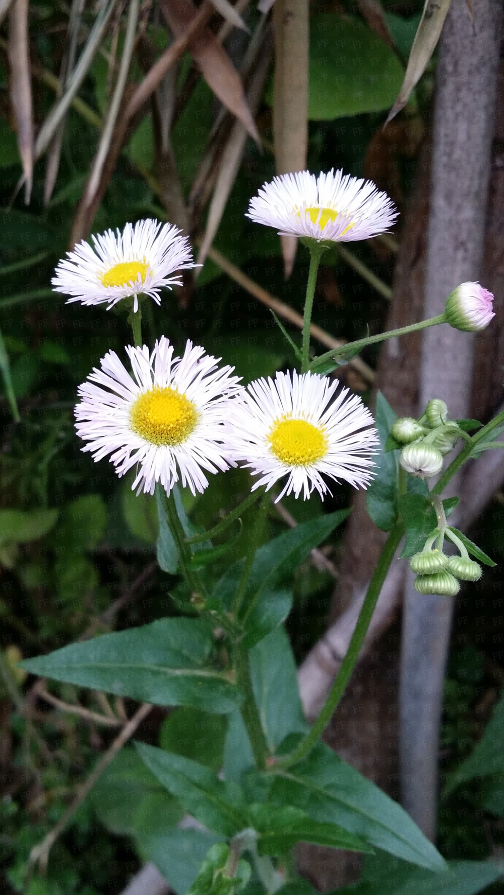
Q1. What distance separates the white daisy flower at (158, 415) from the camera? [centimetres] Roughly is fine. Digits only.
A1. 14

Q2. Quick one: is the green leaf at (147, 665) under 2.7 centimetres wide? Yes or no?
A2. yes

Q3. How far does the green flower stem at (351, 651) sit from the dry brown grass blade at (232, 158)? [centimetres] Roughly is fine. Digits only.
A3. 9

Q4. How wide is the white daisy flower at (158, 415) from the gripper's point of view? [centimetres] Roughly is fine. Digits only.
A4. 2

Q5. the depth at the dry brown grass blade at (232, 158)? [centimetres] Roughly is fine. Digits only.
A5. 18

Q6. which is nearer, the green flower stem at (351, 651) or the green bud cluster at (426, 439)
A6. green bud cluster

